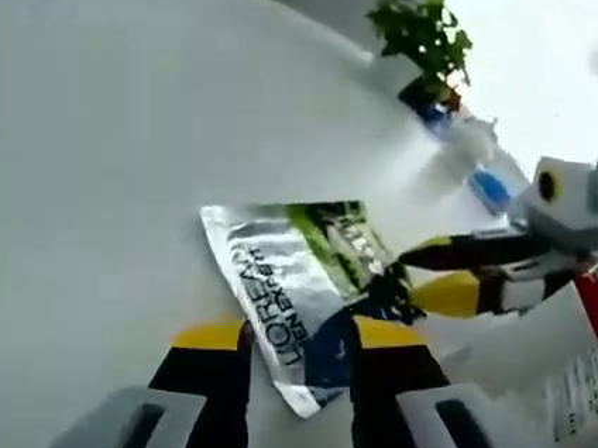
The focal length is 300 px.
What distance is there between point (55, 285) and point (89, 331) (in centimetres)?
2.3

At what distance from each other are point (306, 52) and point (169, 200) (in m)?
0.51

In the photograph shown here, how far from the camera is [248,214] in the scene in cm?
17.5

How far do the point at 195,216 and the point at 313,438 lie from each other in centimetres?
12.7

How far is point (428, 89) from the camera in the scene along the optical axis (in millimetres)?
808

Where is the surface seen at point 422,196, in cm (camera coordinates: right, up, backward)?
(17.3, 3.6, -39.3)

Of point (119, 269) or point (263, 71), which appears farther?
point (263, 71)

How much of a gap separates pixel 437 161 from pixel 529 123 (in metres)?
1.64

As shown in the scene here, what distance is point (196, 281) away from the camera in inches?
5.18

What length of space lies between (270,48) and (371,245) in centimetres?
35.8

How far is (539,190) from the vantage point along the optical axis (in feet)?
0.60

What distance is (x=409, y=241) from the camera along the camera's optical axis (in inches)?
11.20

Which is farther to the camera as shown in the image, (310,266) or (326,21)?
(326,21)

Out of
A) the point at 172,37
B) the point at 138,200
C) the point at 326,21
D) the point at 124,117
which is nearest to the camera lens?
the point at 138,200

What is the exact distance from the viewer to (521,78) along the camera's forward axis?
144.8 cm

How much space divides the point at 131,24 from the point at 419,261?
36.4 cm

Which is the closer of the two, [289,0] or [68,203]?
[68,203]

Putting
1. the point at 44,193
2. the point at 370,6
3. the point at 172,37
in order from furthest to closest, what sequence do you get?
the point at 370,6, the point at 172,37, the point at 44,193

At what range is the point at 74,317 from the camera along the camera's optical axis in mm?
86

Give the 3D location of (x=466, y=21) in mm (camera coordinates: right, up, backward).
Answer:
(1205, 1377, -1503)

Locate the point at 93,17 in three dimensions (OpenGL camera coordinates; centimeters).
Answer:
(-21.0, 20.4, -19.5)

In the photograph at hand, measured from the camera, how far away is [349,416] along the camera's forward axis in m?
0.13

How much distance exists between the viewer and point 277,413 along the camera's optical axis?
0.371ft
